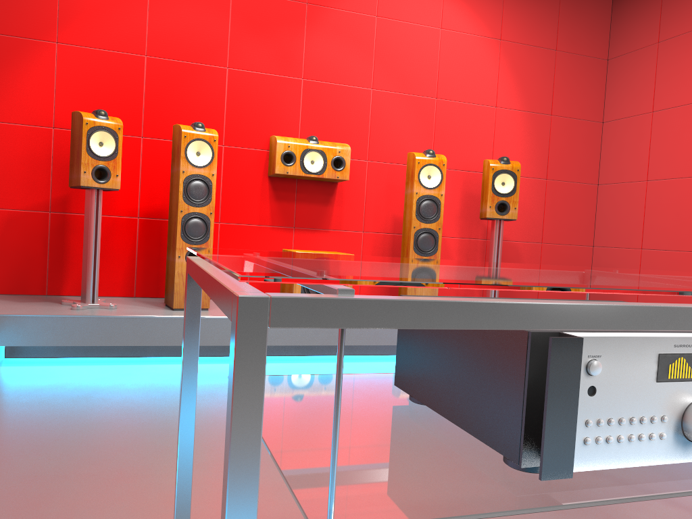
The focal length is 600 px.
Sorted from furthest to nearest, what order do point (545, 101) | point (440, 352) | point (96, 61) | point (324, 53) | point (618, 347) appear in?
point (545, 101)
point (324, 53)
point (96, 61)
point (440, 352)
point (618, 347)

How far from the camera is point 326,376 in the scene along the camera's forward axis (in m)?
1.03

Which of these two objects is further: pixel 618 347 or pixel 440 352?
pixel 440 352

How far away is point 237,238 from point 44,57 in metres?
1.55

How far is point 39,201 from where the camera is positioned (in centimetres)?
356

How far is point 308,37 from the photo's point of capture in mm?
4019

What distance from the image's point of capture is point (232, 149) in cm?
390

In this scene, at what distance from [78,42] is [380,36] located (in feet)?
6.41

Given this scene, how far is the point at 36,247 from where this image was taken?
357 centimetres

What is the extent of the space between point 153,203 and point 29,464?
2245 millimetres

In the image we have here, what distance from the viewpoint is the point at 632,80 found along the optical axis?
4560 mm

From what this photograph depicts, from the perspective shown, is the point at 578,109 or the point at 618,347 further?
the point at 578,109

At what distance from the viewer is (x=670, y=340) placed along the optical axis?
0.65 m

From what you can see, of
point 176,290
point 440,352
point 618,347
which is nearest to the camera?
point 618,347

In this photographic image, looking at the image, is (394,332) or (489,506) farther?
(394,332)

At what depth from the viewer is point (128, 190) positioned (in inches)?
146

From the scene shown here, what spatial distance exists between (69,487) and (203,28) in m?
3.02

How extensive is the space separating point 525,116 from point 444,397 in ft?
13.8

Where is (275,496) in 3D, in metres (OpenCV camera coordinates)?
(-0.19, 0.65, 1.64)

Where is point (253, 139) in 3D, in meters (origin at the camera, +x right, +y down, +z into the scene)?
(-0.61, -0.79, 3.94)

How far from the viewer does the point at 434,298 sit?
520mm

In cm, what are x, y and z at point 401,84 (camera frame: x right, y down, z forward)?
(40, -124, 425)

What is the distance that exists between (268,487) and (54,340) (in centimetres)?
172
